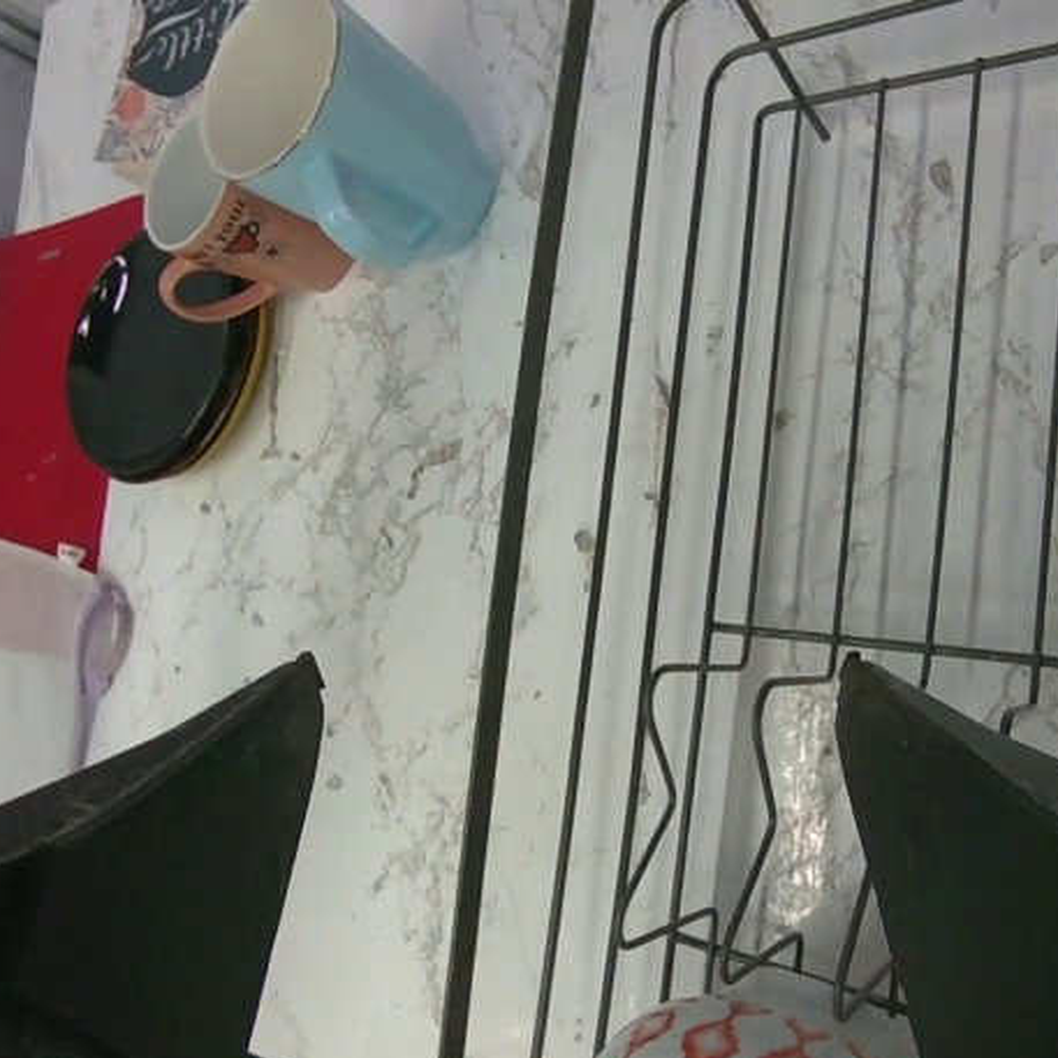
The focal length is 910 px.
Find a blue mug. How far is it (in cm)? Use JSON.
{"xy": [332, 128], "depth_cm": 34.0}
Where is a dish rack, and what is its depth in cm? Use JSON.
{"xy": [987, 376], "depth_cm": 29.9}
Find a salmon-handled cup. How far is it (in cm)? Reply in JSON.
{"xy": [204, 218], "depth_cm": 42.9}
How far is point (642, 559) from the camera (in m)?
0.362
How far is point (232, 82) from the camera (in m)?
0.372
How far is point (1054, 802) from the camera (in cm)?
8.7
